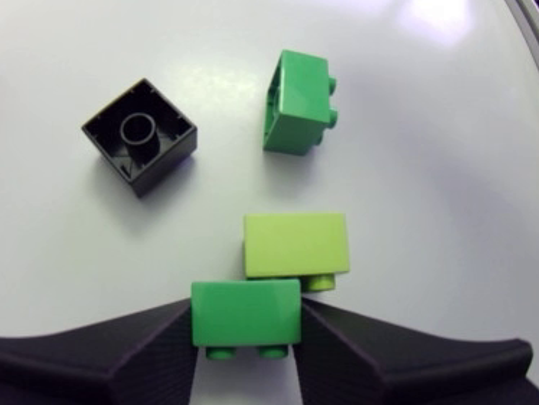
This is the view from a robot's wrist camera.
Query: A mislabeled point sits on the black brick at (x=139, y=134) although it was supposed to mark the dark green brick at (x=247, y=313). Is the mistake an offset to the right or left?
Result: left
Query: From the camera's view, a person staring at the black brick at (x=139, y=134) hears 'look at the dark green brick at (x=247, y=313)'. Which way do they turn, left or right?
Result: right
Query: To crop the dark green brick at (x=247, y=313) out of the photo while keeping the lime brick at (x=296, y=242), which edge should you trim from: bottom or top?
Result: bottom
Query: If the robot must leave behind whichever item appears nearer the bottom of the photo, which of the black brick at (x=139, y=134) or the dark green brick at (x=247, y=313) does it take?
Result: the black brick
